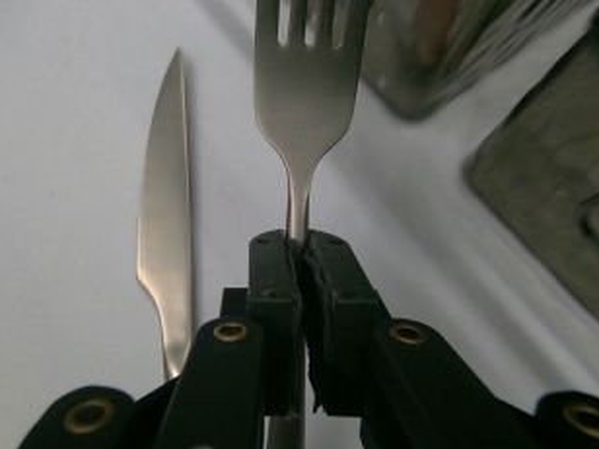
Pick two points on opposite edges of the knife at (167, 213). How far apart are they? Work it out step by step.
Actual size ≈ 2.1 cm
Opposite edges: (138, 215), (189, 213)
Size in the image = √((189 - 138)² + (215 - 213)²) = 51 px
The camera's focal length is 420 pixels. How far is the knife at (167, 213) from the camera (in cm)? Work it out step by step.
Distance from the camera = focal length · actual size / size in the image = 420 · 2.1 / 51 = 17.3 cm
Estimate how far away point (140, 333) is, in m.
0.156
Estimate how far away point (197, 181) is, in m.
0.168
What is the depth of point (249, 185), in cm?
16.6
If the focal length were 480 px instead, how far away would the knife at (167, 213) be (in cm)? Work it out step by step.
Distance from the camera = focal length · actual size / size in the image = 480 · 2.1 / 51 = 19.8 cm
